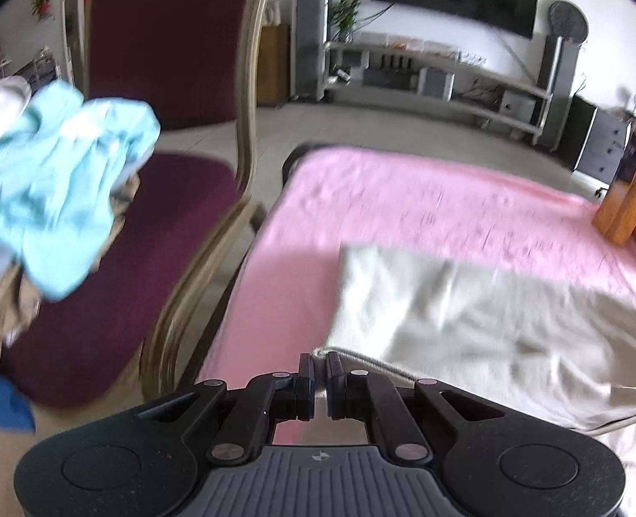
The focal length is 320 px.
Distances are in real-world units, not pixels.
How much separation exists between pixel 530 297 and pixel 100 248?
16.77 inches

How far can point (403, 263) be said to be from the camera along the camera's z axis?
319mm

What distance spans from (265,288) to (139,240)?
13.1 cm

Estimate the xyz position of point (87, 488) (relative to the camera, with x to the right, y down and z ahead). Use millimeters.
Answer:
(-45, 43, 35)

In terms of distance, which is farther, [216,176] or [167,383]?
[216,176]

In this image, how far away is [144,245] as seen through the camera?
0.847 feet

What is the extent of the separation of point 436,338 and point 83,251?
11.85 inches

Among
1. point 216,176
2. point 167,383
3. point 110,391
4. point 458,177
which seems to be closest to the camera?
point 110,391

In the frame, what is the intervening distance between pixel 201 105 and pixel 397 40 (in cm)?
201.3

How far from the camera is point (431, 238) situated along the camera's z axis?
1.180ft

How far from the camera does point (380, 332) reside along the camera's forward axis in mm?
247

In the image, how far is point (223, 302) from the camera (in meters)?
0.291

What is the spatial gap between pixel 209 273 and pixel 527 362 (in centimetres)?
30.9

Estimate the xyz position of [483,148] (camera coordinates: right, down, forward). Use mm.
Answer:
(1034, -716, 1708)

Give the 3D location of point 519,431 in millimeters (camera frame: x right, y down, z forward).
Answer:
(49, 40, 55)

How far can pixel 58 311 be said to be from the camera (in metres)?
0.187

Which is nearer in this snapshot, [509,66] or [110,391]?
[110,391]

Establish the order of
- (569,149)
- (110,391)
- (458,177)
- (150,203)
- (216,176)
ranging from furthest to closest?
(569,149), (458,177), (216,176), (150,203), (110,391)

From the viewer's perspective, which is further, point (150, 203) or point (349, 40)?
point (349, 40)

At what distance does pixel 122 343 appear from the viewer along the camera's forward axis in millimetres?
202

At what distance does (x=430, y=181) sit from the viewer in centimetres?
47.0

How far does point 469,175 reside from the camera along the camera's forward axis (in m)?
0.497

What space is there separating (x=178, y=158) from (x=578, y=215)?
0.697m
